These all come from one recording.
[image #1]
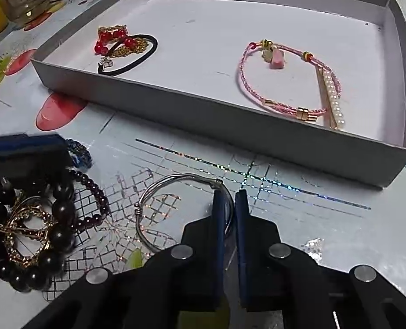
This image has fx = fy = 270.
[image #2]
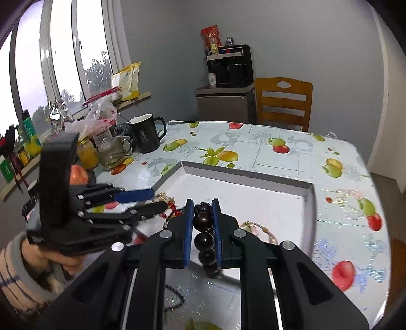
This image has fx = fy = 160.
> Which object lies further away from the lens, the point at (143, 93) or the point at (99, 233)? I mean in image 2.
The point at (143, 93)
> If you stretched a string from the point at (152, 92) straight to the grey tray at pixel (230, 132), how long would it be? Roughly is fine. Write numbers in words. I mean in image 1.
Five centimetres
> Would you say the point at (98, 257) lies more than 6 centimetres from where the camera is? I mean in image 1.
Yes
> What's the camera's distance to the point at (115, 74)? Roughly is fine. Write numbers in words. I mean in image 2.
Ninety-one centimetres
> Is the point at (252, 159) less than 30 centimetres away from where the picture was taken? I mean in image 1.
Yes
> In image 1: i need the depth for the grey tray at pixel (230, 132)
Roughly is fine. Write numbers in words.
Fourteen centimetres
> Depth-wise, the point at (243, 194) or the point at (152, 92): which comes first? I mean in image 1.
The point at (243, 194)
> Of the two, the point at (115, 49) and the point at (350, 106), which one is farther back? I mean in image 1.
The point at (115, 49)
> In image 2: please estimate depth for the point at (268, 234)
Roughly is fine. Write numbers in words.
Twenty-one centimetres
